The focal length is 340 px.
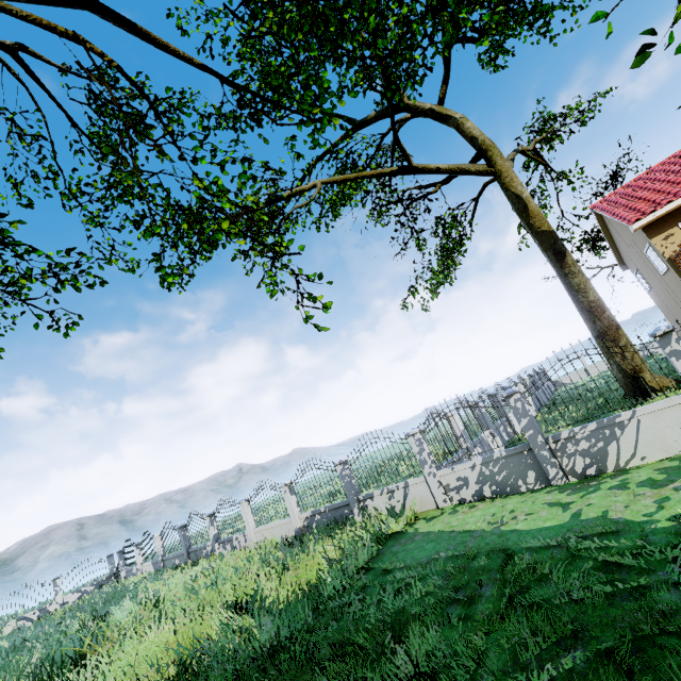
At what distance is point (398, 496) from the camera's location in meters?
10.9

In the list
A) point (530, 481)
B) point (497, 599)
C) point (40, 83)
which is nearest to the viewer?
point (497, 599)

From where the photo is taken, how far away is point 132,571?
23.2 meters

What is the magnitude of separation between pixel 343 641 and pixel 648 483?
228 inches

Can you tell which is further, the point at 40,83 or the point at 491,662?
the point at 40,83

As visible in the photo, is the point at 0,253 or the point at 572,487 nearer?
the point at 572,487

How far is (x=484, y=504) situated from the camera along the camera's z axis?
28.0 ft

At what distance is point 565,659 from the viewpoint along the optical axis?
3.09 meters

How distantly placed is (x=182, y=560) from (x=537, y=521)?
20039 mm

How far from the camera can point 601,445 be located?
7.72m

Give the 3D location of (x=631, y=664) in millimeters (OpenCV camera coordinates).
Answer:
(2466, 2745, 2885)

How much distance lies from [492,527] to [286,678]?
15.2 ft

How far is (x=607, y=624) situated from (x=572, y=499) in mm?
3901

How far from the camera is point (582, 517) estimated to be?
5.77 metres

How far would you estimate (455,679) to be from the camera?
338cm

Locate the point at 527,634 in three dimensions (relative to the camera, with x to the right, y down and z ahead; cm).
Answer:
(202, 318, 368)

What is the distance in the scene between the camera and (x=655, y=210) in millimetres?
14523

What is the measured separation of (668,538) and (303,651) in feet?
16.9

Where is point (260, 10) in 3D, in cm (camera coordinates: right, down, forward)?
(-193, -792, 816)

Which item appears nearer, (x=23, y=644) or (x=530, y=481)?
(x=530, y=481)

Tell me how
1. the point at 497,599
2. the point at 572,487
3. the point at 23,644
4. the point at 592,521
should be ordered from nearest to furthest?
the point at 497,599
the point at 592,521
the point at 572,487
the point at 23,644

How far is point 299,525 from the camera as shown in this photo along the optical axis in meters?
13.4

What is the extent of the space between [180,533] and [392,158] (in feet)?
99.4
